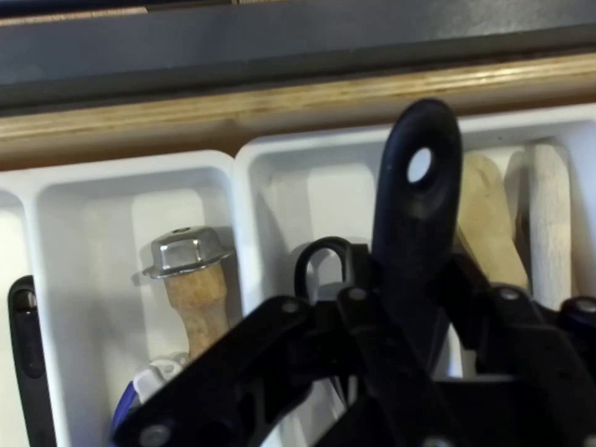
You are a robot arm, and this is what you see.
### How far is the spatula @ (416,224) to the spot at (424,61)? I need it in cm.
6.8 centimetres

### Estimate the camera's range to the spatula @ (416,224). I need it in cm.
14.3 centimetres

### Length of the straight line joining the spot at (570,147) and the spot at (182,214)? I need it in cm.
21.6 centimetres

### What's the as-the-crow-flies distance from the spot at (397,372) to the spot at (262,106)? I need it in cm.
12.1 centimetres

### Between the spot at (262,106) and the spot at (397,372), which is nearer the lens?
the spot at (397,372)

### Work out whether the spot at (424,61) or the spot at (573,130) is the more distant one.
the spot at (573,130)

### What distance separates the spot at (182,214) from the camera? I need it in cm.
25.6 centimetres

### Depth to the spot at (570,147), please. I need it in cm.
24.3 centimetres

